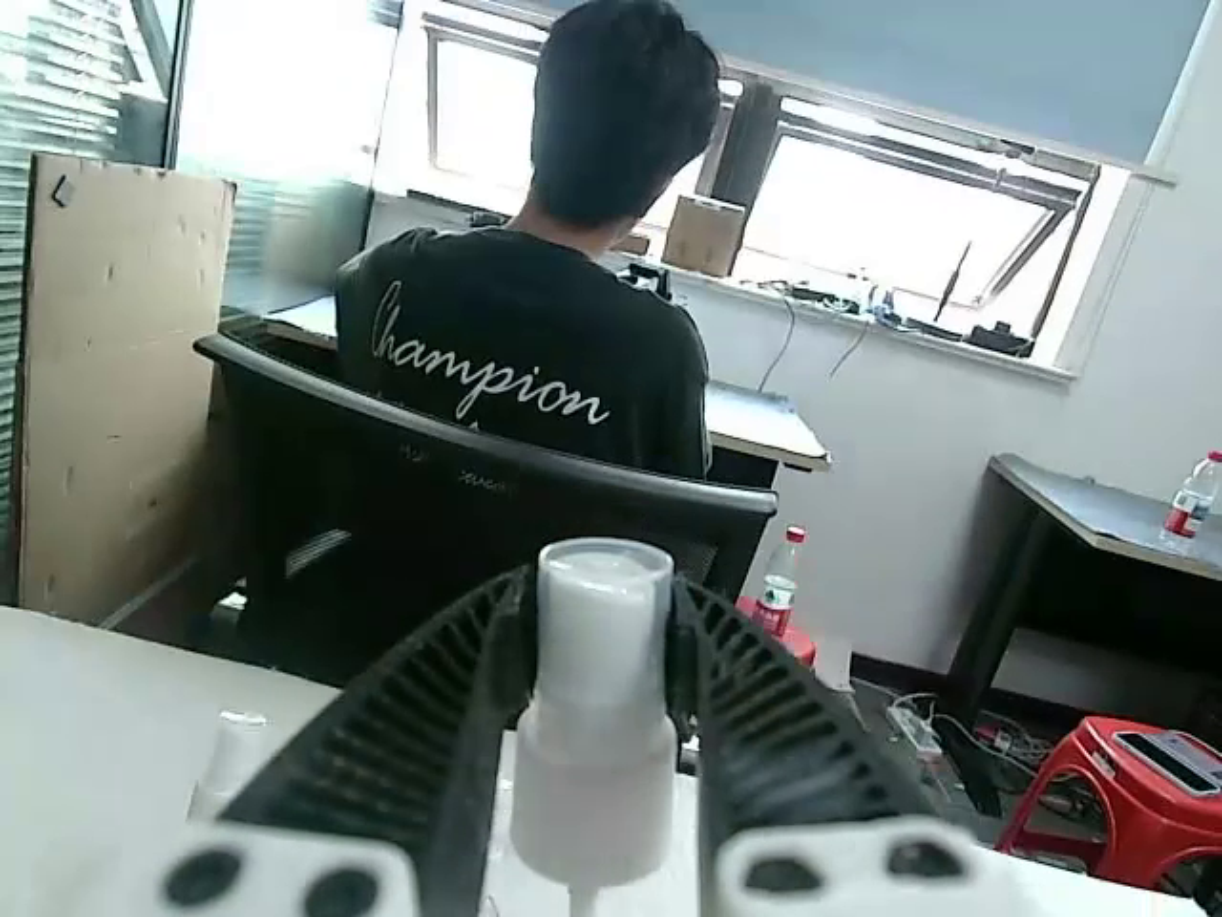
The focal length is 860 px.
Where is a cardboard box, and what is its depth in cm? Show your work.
Location: (707, 228)
Opposite edges: (695, 269), (713, 199)
Span in pixels = sqrt((713 - 695)^2 + (269 - 199)^2) = 72 px
Actual span: about 15.4 cm
Depth = focal length * actual span / span in pixels = 860 * 15.4 / 72 = 183.9 cm
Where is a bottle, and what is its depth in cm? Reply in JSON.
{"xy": [774, 606], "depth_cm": 134.3}
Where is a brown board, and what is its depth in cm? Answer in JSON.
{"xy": [125, 239], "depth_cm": 106.5}
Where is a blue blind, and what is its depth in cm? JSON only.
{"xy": [1072, 71], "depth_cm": 172.6}
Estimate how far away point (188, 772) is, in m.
0.483
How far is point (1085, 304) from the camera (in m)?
1.846
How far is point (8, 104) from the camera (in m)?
0.869
